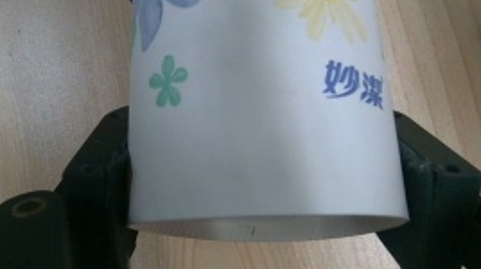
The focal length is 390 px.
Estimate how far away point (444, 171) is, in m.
0.07
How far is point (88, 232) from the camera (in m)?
0.07
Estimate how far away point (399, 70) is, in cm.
16.9
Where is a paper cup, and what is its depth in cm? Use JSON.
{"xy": [266, 153], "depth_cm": 6.0}
